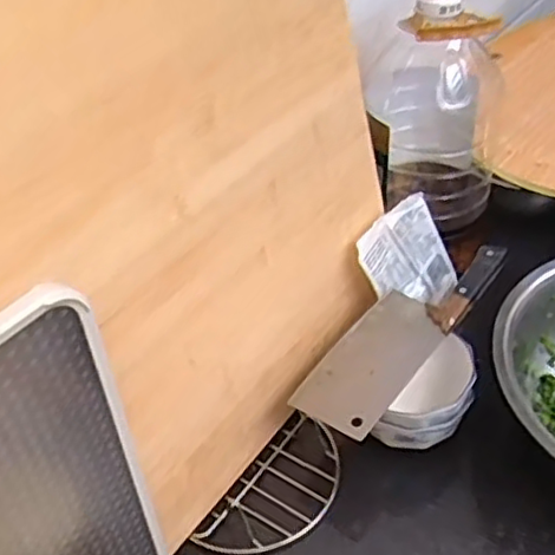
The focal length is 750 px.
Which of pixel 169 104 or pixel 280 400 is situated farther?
pixel 280 400

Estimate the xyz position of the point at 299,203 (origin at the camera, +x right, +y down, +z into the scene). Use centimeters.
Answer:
(2.2, -7.1, 71.8)

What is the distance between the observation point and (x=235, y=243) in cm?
66.0

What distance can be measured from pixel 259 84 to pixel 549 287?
386 mm

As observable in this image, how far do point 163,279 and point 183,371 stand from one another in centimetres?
8.8

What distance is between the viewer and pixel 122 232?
56.0 centimetres

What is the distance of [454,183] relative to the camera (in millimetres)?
855

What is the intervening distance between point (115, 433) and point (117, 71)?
0.25 metres

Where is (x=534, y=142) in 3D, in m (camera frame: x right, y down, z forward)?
(0.340, -0.179, 0.966)

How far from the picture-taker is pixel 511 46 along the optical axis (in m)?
1.11

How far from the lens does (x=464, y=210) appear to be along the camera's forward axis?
893 mm

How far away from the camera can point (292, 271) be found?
2.429 feet

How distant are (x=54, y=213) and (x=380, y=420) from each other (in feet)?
1.16

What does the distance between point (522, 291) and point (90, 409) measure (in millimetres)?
473

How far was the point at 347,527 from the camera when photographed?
2.581 feet

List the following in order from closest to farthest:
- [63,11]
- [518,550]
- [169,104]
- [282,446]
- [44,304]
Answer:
[44,304] < [63,11] < [169,104] < [518,550] < [282,446]

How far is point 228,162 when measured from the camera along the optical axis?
0.64 m

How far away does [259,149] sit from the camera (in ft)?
2.17

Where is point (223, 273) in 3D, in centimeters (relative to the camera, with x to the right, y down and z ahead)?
(-4.6, -0.4, 65.9)

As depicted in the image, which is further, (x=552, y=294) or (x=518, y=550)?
(x=552, y=294)

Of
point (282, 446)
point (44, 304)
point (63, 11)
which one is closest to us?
point (44, 304)

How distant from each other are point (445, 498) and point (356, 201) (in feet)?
1.04

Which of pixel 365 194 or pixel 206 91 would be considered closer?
pixel 206 91
